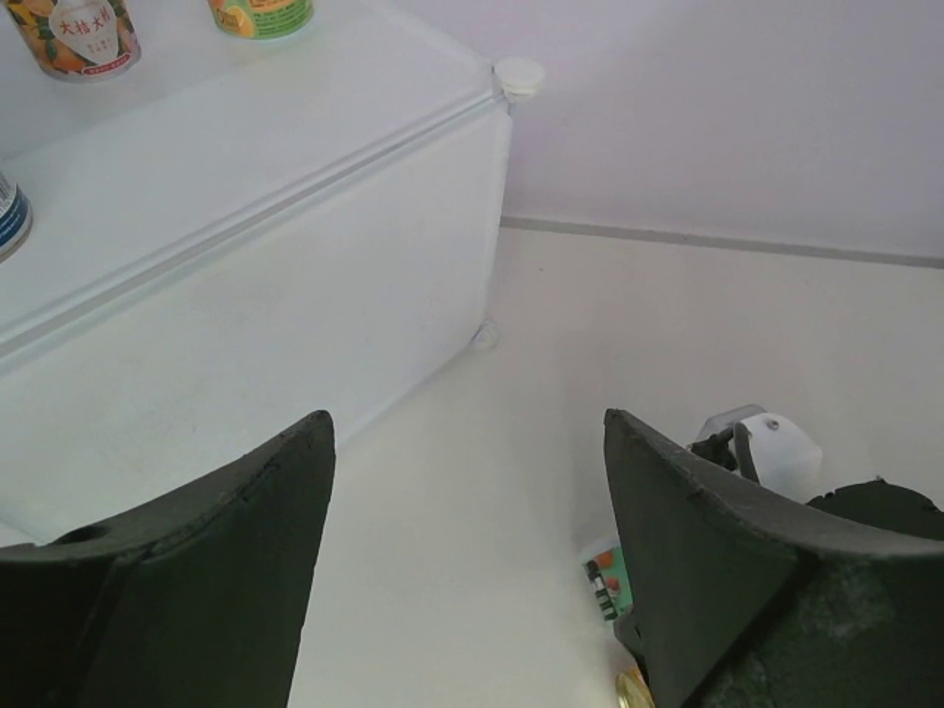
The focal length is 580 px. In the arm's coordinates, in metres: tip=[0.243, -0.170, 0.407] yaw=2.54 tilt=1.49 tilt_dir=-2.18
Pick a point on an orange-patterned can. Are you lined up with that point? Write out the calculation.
Orange-patterned can: pixel (83, 40)
Going straight down, the gripper lands at: (425, 650)
Gap right in the picture ≈ -0.238 m
Gap up in the picture ≈ 0.301 m
Picture right, in the arm's axes = (cos(yaw), sin(yaw)) = (cos(2.54), sin(2.54)) = (-0.824, 0.566)
Picture up, in the arm's axes = (-sin(yaw), cos(yaw)) = (-0.566, -0.824)
Move = gap right × picture right + gap up × picture up = -0.238 × (-0.824, 0.566) + 0.301 × (-0.566, -0.824) = (0.026, -0.383) m
Target = tip + move = (0.243, -0.170) + (0.026, -0.383) = (0.269, -0.553) m
Distance to move = √(0.026² + (-0.383)²) = 0.384 m
Lined up (within 0.02 m)? 0.384 ≥ 0.02, so no
